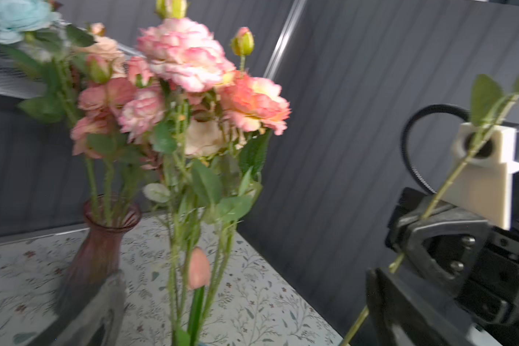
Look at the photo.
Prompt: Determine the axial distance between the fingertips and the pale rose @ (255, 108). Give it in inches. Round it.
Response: 6 inches.

